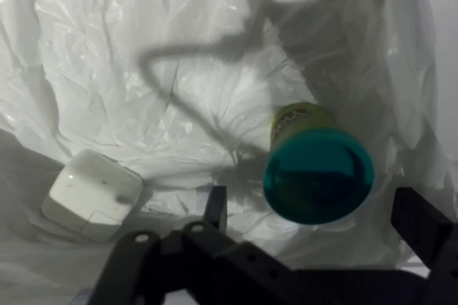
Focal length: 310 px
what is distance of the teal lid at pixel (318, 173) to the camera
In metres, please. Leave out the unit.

0.148

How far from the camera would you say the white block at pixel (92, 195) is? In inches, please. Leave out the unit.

7.3

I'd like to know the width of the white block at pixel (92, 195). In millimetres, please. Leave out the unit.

47

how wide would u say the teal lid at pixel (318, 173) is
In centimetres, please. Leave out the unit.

5.0

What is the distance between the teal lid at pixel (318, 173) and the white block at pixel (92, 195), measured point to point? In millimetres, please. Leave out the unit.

133

